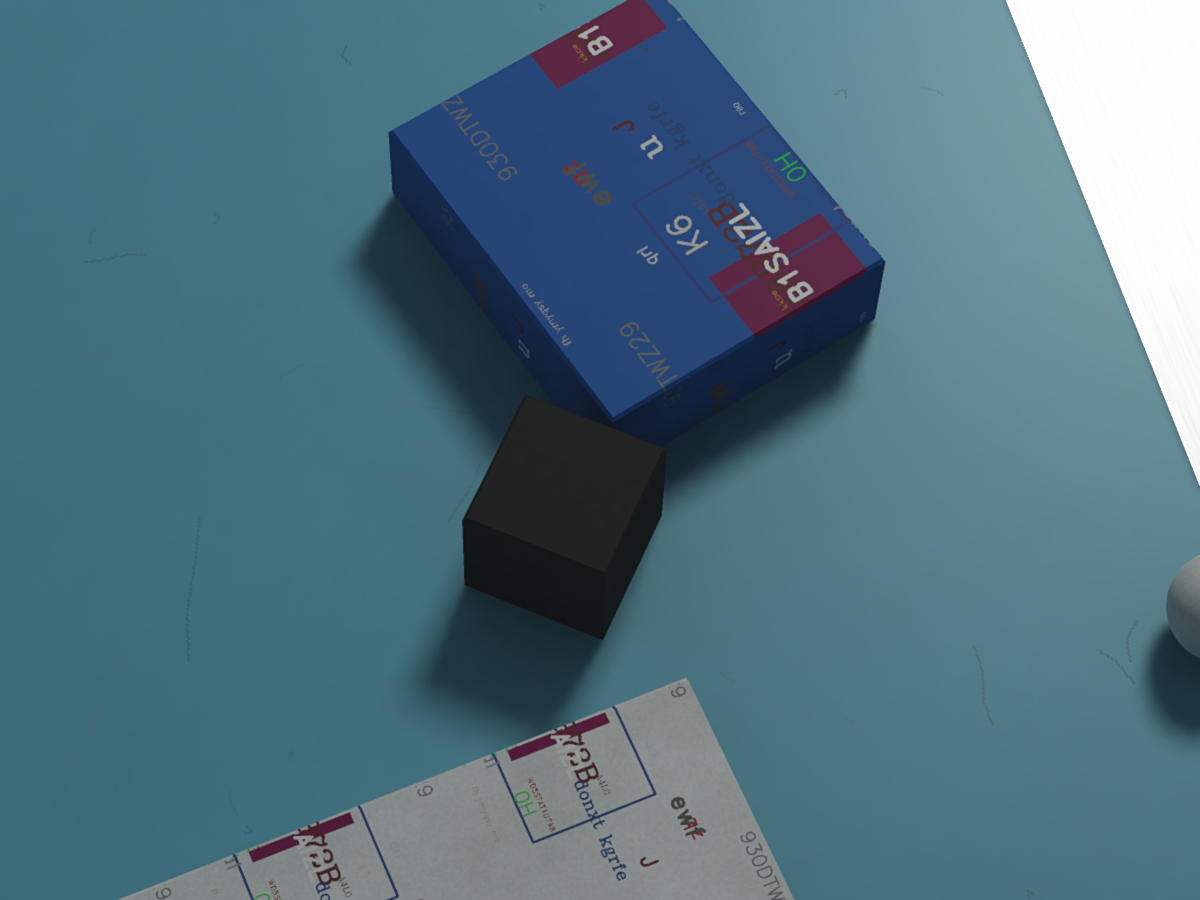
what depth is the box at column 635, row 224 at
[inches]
Approximately 30.5 inches.
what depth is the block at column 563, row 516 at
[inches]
Approximately 28.9 inches.
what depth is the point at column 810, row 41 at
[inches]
Approximately 32.8 inches.
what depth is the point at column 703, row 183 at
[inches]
Approximately 30.8 inches.
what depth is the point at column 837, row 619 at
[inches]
Approximately 30.0 inches.
